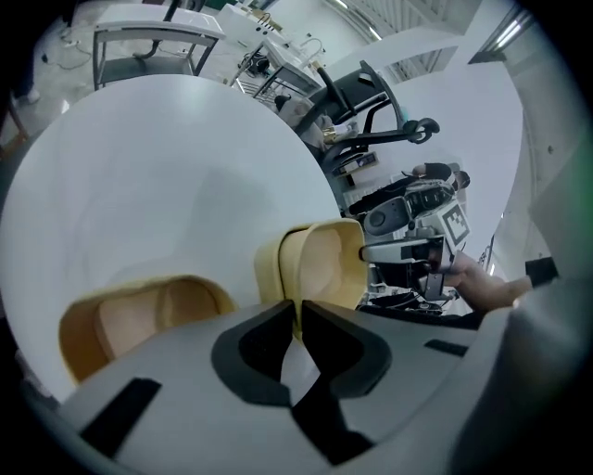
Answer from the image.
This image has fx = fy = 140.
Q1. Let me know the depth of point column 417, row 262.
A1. The z-distance from the camera to point column 417, row 262 is 7.3 inches.

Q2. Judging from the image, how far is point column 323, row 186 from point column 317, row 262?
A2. Going straight from point column 323, row 186 to point column 317, row 262 covers 7.1 inches.

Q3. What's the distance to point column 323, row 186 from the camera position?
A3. Relative to the camera, point column 323, row 186 sits at a depth of 11.5 inches.

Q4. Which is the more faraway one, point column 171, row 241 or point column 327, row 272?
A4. In this photo, of point column 171, row 241 and point column 327, row 272, the more distant one is point column 327, row 272.

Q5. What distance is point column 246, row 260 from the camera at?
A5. In this image, the depth of point column 246, row 260 is roughly 6.0 inches.

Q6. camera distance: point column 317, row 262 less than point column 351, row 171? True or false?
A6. true

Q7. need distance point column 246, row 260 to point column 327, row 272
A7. Measured point to point, point column 246, row 260 and point column 327, row 272 are 4.6 inches apart.

